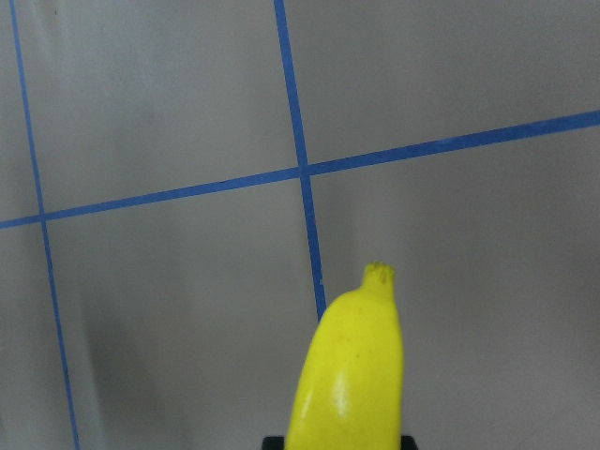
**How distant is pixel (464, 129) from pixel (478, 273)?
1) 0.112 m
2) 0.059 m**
1

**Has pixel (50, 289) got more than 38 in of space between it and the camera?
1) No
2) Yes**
1

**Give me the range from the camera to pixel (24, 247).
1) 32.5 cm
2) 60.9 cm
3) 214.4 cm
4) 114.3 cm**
2

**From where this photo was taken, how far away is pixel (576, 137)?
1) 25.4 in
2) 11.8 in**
2

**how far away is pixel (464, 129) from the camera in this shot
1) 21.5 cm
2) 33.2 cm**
2

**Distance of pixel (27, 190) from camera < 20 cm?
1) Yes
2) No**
2

